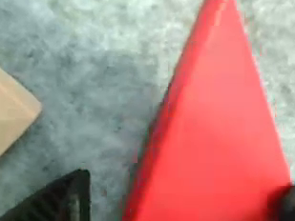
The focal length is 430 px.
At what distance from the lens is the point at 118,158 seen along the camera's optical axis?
0.395 feet

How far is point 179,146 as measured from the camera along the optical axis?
0.354 feet

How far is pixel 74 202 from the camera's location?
10.7cm

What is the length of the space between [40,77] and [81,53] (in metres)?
0.013

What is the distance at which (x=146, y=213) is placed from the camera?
0.115 metres

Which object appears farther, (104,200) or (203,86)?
(104,200)

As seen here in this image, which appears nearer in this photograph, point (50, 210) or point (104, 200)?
point (50, 210)

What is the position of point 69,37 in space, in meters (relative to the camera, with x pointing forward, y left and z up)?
(0.107, 0.020, 0.018)

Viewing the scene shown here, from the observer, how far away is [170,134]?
10.7 centimetres

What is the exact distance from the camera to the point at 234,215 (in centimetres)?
11.9

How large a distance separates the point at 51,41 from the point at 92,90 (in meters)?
0.017

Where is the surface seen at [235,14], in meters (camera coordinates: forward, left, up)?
(0.102, -0.020, 0.022)

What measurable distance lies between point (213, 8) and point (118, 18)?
23 mm

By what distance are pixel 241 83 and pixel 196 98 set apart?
1.2 cm

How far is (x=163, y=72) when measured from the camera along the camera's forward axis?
0.365 ft

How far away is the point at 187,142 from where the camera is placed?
4.25 inches

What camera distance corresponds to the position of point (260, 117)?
0.364ft

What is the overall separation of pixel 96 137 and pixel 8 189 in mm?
31

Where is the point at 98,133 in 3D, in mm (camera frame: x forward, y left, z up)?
(117, 13, -6)

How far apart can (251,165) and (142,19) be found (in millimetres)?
47

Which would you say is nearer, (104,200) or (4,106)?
(4,106)
